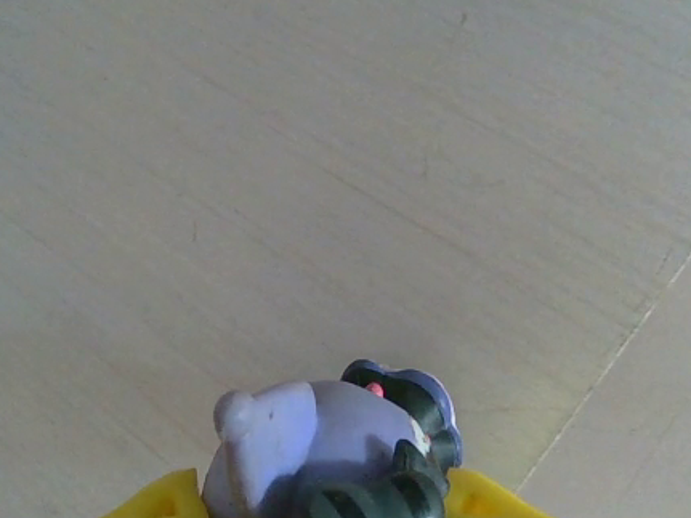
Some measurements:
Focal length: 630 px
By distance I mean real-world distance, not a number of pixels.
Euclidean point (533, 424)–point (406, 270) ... 36 mm
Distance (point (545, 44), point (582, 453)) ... 113 mm
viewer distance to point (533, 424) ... 114 mm
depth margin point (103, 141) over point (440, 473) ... 63 mm
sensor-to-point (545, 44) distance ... 110 mm
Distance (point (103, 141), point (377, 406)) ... 97 mm
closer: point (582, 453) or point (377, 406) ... point (377, 406)
